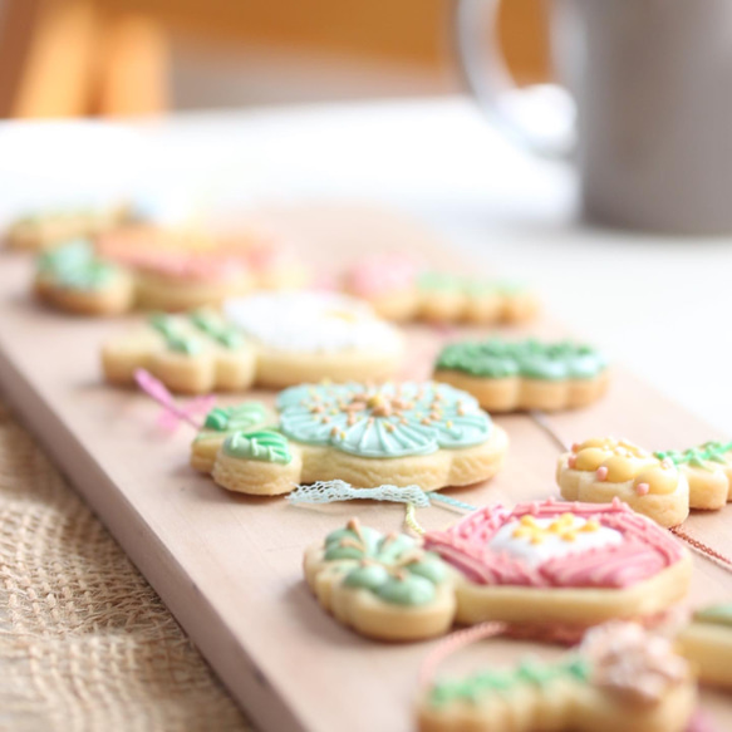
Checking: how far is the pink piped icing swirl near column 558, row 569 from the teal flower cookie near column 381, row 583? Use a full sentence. The vector from the pink piped icing swirl near column 558, row 569 to the teal flower cookie near column 381, row 583 has a length of 3.7 cm.
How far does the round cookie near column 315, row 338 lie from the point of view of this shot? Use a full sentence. From the viewpoint of this photo, the round cookie near column 315, row 338 is 54.6 cm away.
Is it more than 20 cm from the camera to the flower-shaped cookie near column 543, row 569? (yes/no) yes
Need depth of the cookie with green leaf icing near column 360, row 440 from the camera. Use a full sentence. The distance between the camera and the cookie with green leaf icing near column 360, row 440 comes out to 47.0 cm.
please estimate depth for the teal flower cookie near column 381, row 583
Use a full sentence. Along the camera's viewing axis, the teal flower cookie near column 381, row 583 is 39.7 cm out.
